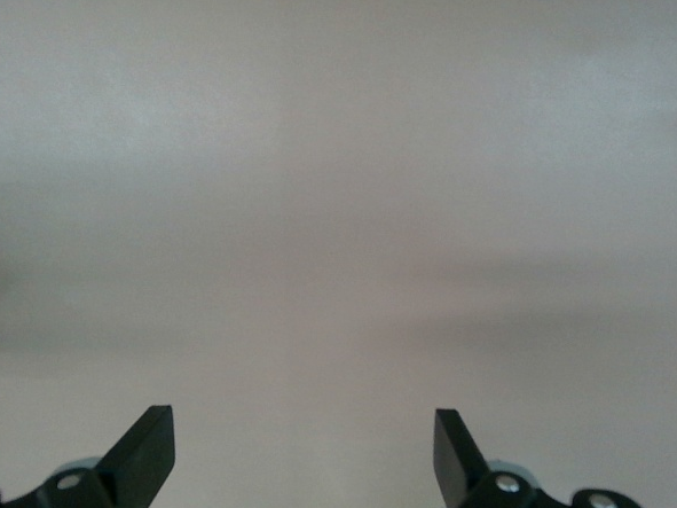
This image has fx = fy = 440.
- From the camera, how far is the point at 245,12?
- 503 millimetres.
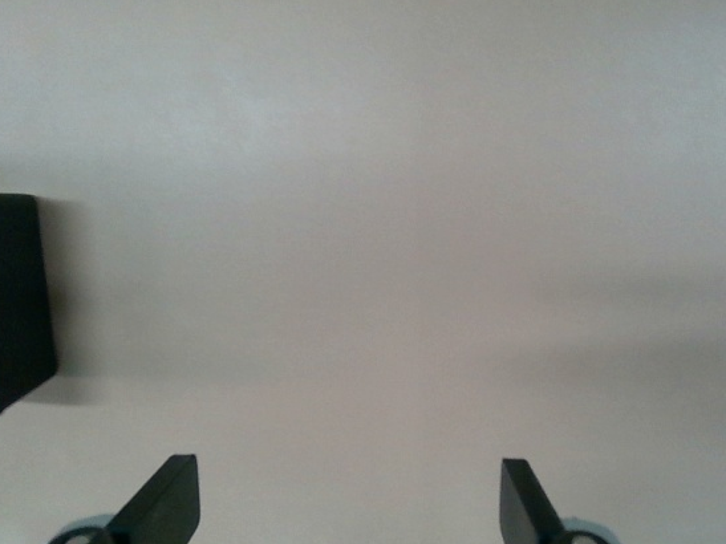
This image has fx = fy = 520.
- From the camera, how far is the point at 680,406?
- 535 millimetres.
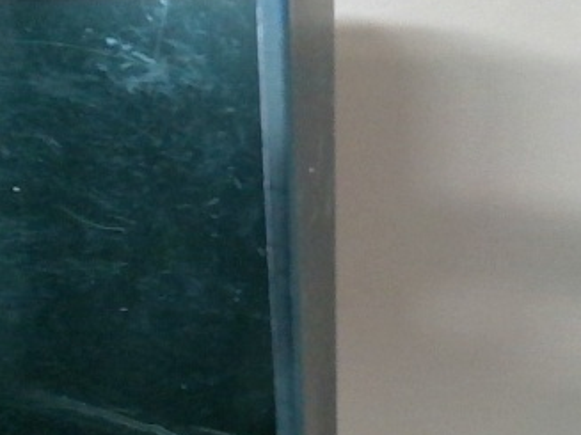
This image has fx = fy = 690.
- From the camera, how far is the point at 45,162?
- 207 millimetres.
